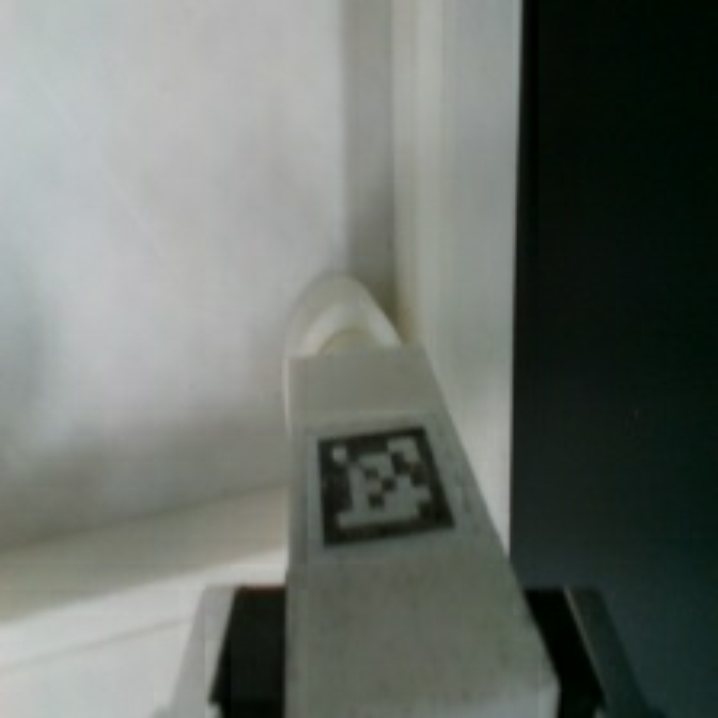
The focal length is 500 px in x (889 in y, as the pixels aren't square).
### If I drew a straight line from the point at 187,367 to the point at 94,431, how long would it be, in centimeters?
2.7

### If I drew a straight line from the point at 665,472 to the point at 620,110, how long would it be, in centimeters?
7.8

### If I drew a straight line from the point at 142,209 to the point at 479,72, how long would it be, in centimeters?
9.0

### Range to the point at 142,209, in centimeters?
13.6

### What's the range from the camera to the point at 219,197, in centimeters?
14.0

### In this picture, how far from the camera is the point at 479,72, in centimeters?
12.4

